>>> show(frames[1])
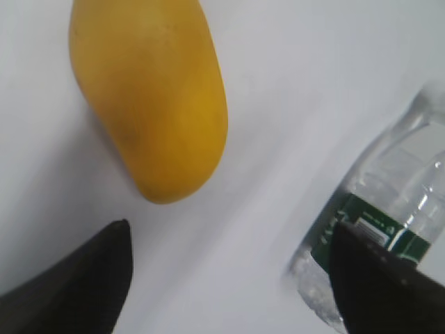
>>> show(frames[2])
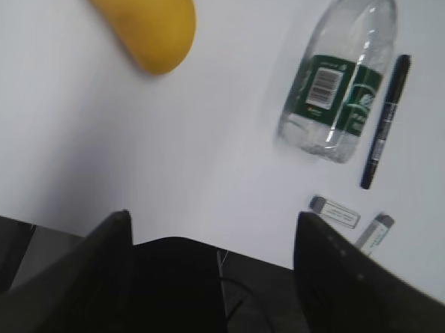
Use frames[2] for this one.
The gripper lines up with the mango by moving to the left.
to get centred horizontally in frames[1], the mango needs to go right.
